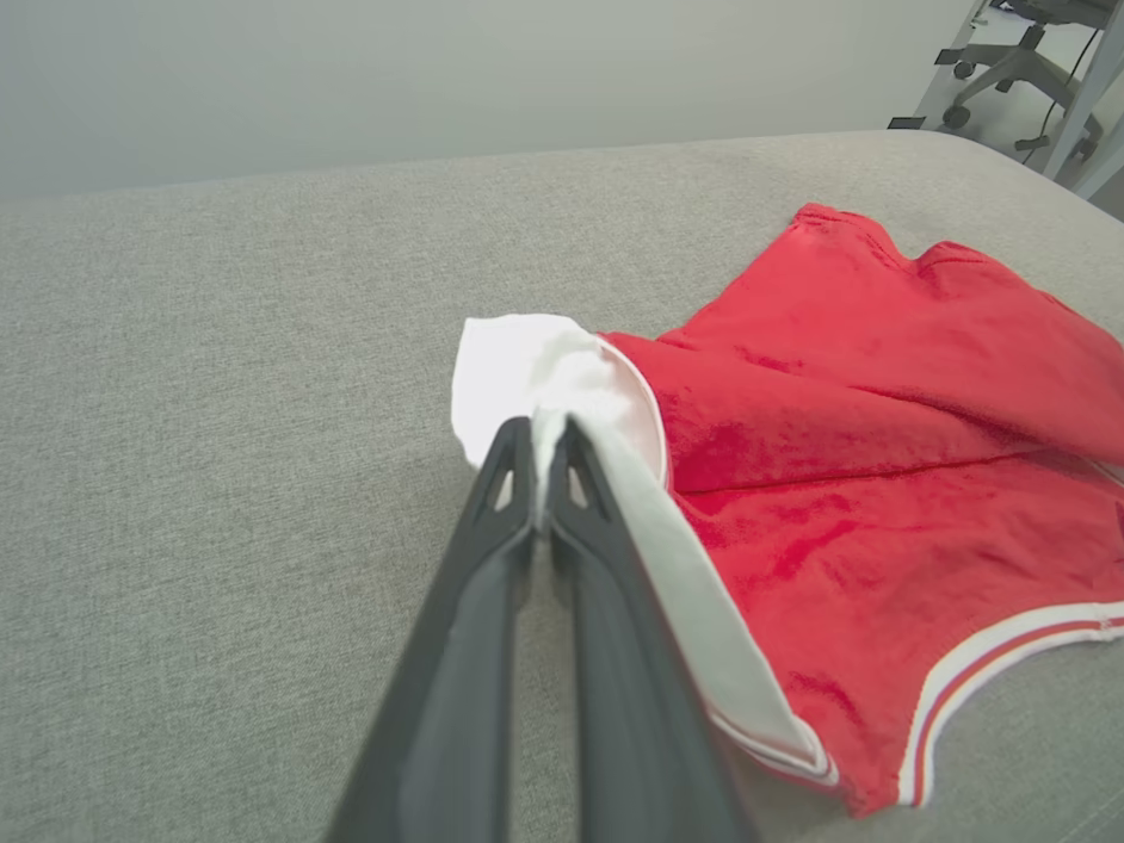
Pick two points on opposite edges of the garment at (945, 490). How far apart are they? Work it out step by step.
True span ≈ 22.2 cm
Opposite edges: (761, 257), (1066, 643)
Span in the image = √((1066 - 761)² + (643 - 257)²) = 492 px
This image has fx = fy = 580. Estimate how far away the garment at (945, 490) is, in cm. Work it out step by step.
Depth = focal length × true span / span in the image = 580 × 22.2 / 492 = 26.2 cm
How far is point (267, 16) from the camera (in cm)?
48.0
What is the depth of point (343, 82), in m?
0.536
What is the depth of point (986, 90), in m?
1.674
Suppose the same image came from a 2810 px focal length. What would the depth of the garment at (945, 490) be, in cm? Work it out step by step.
Depth = focal length × true span / span in the image = 2810 × 22.2 / 492 = 126.8 cm
